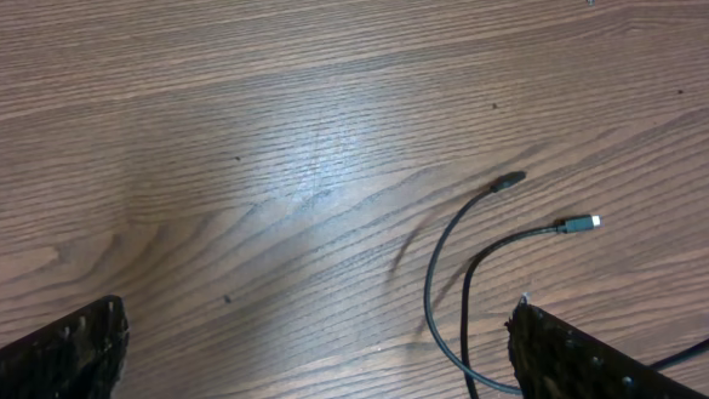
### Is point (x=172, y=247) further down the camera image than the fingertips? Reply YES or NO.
NO

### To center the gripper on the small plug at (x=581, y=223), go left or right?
right

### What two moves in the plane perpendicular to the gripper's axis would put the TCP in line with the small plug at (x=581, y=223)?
right by 21.1 cm, down by 10.1 cm

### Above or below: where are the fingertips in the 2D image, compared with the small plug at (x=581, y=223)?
below

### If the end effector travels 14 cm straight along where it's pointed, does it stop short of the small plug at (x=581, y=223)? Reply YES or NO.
YES

